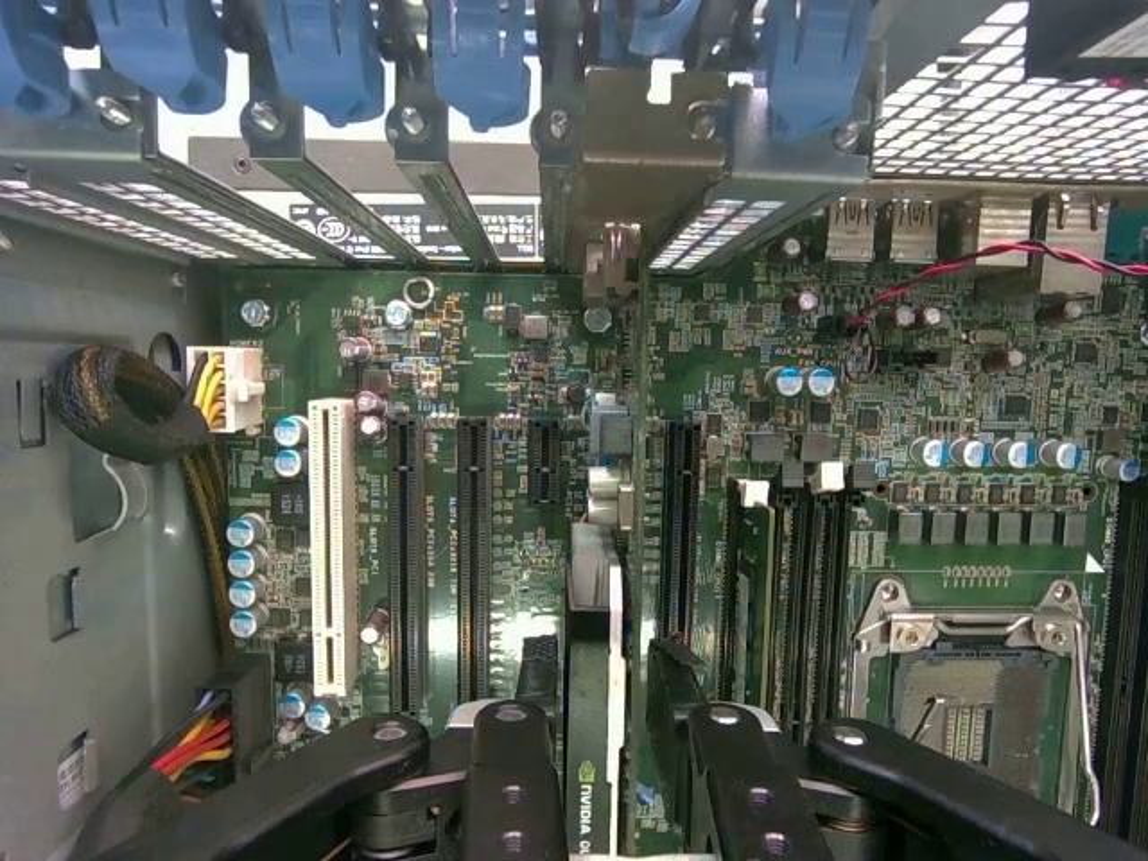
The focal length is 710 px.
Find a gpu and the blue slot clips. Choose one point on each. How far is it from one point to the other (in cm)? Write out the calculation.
Gpu: pixel (592, 718), depth ≈ 13.7 cm
Blue slot clips: pixel (485, 63), depth ≈ 8.6 cm
Offset in the image plane ≈ 10.1 cm
Depth offset = 13.7 − 8.6 = 5.1 cm
Total distance = √(offset in the image plane² + depth offset²) = √(10.1² + 5.1²) = 11.3 cm
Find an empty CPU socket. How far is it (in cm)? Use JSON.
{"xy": [978, 691], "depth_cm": 22.1}
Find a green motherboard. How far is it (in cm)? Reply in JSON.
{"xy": [521, 359], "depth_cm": 21.0}
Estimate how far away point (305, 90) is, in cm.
8.8
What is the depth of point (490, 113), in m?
0.09
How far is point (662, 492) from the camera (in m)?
0.21
